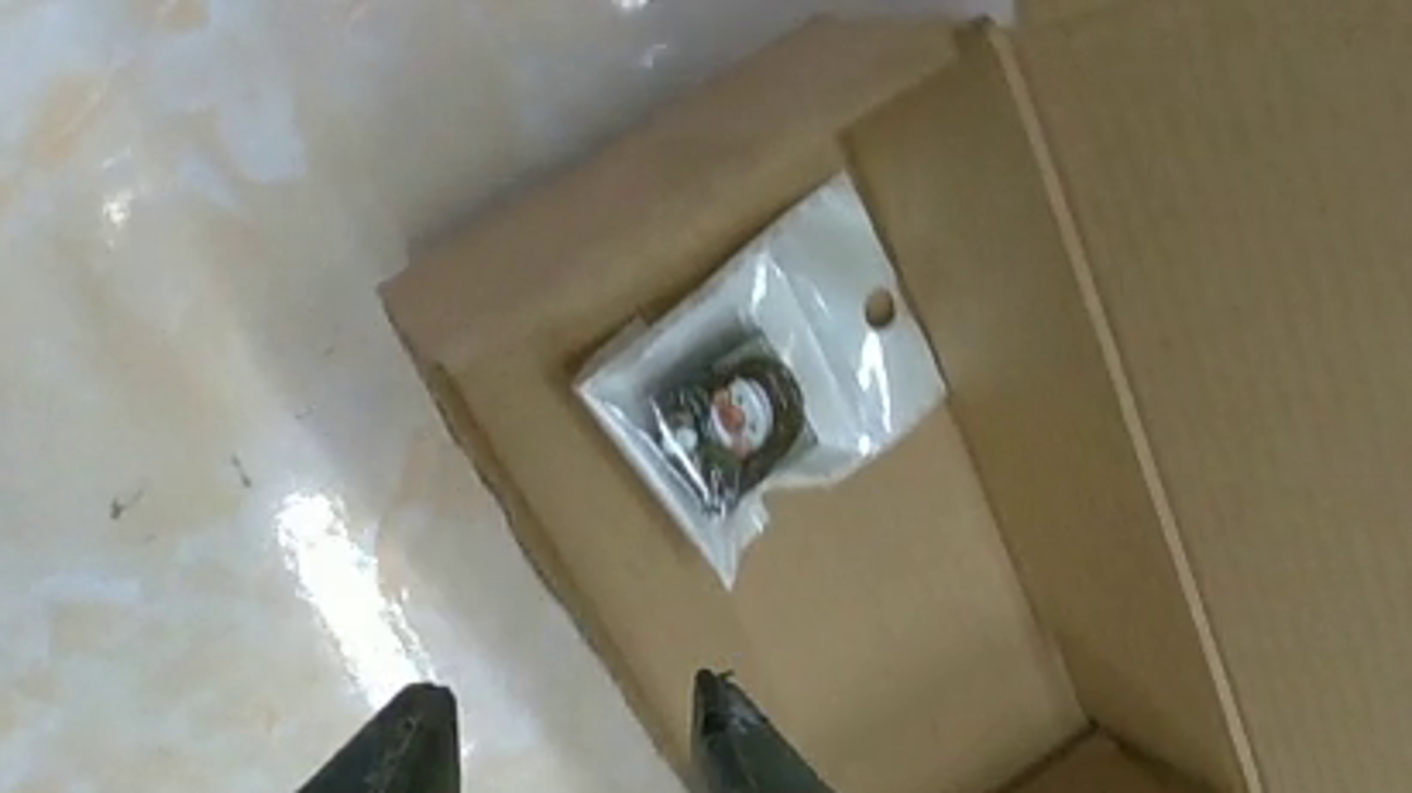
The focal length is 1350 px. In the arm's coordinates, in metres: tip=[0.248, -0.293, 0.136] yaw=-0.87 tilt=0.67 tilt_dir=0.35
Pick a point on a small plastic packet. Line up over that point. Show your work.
Small plastic packet: at (785, 372)
Where the gripper would land: (416, 500)
Error right in the image ≈ 0.068 m
Error up in the image ≈ 0.025 m
Image right, in the arm's axes = (cos(yaw), sin(yaw)) = (cos(-0.87), sin(-0.87)) = (0.645, -0.764)
Image up, in the arm's axes = (-sin(yaw), cos(yaw)) = (0.764, 0.645)
Move = error right × image right + error up × image up = 0.068 × (0.645, -0.764) + 0.025 × (0.764, 0.645) = (0.063, -0.036) m
Target = tip + move = (0.248, -0.293) + (0.063, -0.036) = (0.311, -0.329) m
Distance to move = √(0.063² + (-0.036)²) = 0.073 m
Lined up before moving (within 0.02 m)? 0.073 ≥ 0.02, so no
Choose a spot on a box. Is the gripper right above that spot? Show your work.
Box: at (1255, 526)
Where the gripper would land: (416, 500)
Error right in the image ≈ 0.130 m
Error up in the image ≈ 0.003 m
Image right, in the arm's axes = (cos(yaw), sin(yaw)) = (cos(-0.87), sin(-0.87)) = (0.645, -0.764)
Image up, in the arm's axes = (-sin(yaw), cos(yaw)) = (0.764, 0.645)
Move = error right × image right + error up × image up = 0.130 × (0.645, -0.764) + 0.003 × (0.764, 0.645) = (0.086, -0.097) m
Target = tip + move = (0.248, -0.293) + (0.086, -0.097) = (0.334, -0.390) m
Distance to move = √(0.086² + (-0.097)²) = 0.130 m
Lined up (within 0.02 m)? 0.130 ≥ 0.02, so no
